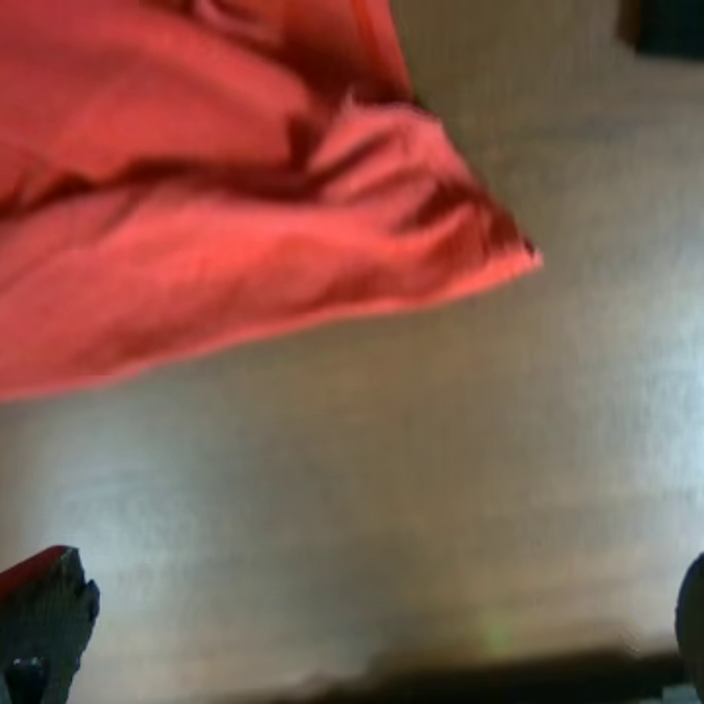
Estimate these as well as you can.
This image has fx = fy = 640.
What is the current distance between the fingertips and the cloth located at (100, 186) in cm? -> 25.7 centimetres
